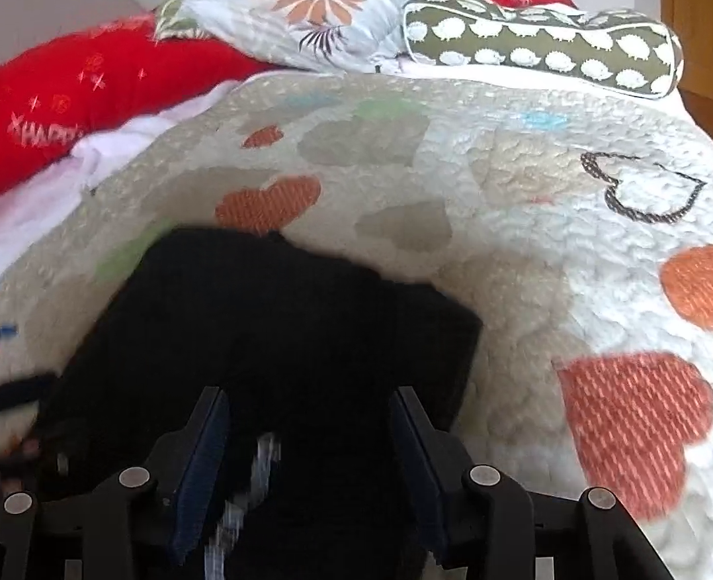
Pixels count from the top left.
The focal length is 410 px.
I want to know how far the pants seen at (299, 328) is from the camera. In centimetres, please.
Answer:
16.8 cm
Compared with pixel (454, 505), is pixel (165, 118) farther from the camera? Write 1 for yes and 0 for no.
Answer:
1
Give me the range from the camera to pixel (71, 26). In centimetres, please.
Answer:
109.9 cm
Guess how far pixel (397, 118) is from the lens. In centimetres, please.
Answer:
39.4 cm
